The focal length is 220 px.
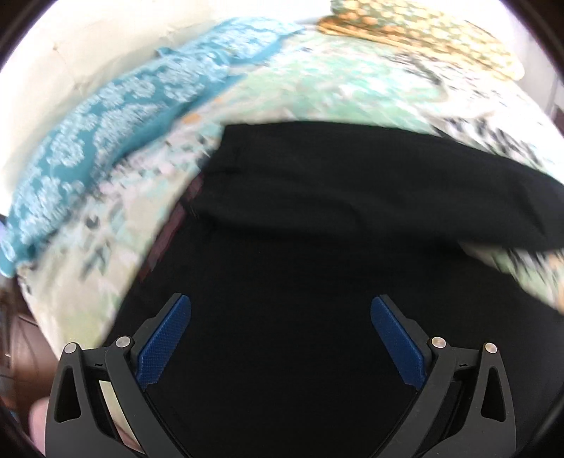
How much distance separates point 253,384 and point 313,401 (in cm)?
4.0

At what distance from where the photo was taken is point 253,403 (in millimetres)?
108

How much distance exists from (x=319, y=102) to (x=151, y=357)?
1.237 ft

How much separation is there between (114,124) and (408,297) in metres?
0.509

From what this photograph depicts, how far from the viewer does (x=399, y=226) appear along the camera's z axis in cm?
14.8

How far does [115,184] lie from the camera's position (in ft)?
0.951

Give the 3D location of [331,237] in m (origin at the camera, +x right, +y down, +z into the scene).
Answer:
(0.039, 0.003, 0.159)

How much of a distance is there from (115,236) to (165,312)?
21.8 centimetres

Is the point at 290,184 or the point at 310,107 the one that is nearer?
the point at 290,184

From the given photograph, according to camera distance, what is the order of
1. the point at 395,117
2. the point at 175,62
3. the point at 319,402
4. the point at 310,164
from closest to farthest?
the point at 319,402 < the point at 310,164 < the point at 395,117 < the point at 175,62

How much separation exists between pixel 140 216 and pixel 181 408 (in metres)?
0.221

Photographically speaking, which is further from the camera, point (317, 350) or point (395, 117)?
point (395, 117)

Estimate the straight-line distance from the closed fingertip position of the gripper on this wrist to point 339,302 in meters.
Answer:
0.042

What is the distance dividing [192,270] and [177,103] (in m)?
0.361

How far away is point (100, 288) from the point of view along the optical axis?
0.185 m

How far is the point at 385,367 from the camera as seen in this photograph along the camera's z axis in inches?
4.18

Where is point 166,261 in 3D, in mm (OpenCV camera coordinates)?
(-104, 26, 182)

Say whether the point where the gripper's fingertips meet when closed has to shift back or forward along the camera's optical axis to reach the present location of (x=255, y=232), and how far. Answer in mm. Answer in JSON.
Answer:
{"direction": "forward", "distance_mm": 48}

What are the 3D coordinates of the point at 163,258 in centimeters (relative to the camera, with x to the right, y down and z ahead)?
(-11.0, 2.4, 18.5)

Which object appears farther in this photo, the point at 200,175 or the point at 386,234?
the point at 200,175

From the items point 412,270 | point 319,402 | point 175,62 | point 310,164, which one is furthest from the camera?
point 175,62

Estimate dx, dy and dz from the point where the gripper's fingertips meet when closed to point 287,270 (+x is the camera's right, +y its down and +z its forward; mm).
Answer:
(6, -8, 25)

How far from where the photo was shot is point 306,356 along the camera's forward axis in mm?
122

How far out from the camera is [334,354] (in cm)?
11.9

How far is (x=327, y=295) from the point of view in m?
0.140

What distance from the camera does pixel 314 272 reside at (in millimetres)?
150

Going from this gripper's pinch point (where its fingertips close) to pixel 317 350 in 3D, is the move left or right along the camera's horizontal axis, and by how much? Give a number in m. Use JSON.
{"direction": "right", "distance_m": 0.024}
